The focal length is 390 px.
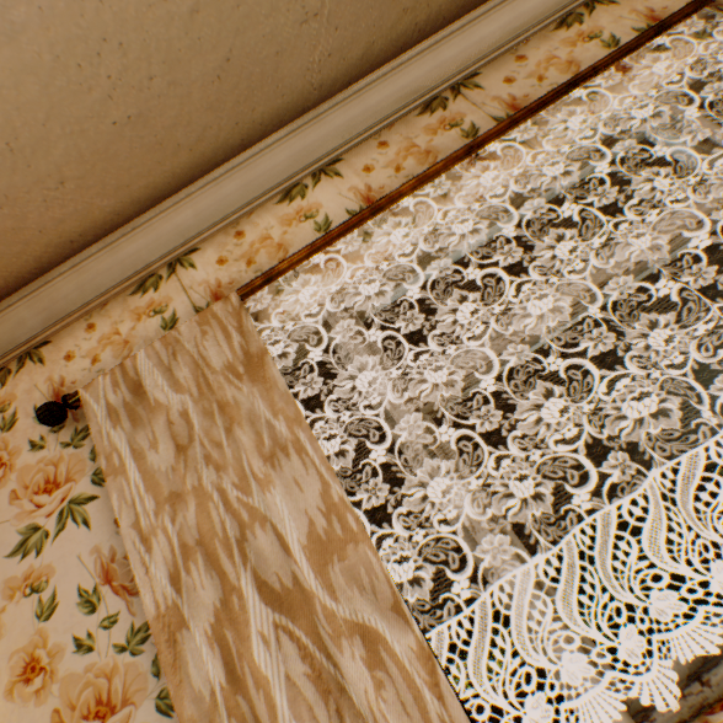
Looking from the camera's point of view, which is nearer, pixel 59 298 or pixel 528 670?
pixel 59 298

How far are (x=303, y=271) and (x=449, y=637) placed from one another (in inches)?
1037

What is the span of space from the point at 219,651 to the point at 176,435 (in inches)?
27.2

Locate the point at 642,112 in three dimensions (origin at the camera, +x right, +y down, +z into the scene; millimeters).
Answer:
(1255, -1111, 1768)

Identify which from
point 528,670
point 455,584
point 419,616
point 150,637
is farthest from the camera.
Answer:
point 455,584

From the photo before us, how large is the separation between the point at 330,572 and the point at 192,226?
1616 millimetres

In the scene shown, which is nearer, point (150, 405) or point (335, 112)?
point (150, 405)

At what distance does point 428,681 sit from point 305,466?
2.19 ft

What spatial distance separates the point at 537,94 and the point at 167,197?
1.80m

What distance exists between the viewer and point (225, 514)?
129 cm

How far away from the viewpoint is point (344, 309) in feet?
5.55

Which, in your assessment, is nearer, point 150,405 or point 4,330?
point 150,405

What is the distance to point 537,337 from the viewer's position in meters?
1.52

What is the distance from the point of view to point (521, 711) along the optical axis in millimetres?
10742

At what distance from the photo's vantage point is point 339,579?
116 cm

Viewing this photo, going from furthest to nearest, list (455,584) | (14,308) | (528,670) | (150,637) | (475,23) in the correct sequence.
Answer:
(455,584), (528,670), (475,23), (14,308), (150,637)

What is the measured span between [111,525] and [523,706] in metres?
14.2

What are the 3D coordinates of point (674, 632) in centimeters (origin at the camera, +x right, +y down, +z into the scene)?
(800, 694, 995)

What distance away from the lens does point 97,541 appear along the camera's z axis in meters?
1.45

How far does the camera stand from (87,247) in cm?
186

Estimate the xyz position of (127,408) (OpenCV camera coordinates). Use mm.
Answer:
(-893, 182, 1502)

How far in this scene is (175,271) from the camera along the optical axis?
186 cm

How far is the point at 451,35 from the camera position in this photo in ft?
6.35
